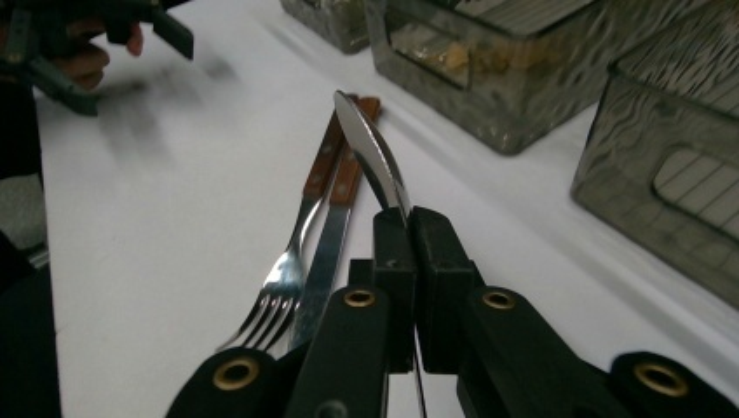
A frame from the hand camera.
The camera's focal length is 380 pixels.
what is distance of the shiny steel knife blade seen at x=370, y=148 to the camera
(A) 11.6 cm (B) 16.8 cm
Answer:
A
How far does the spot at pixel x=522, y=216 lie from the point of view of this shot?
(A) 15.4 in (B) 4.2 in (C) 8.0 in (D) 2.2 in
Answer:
C
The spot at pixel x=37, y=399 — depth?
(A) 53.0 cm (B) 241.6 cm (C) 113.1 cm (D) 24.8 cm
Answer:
D
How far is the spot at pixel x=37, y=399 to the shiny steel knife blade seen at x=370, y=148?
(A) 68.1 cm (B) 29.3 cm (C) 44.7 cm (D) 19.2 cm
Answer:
B
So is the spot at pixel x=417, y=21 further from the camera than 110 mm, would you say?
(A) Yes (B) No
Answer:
A
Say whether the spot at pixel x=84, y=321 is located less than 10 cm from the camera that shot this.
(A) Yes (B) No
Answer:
B
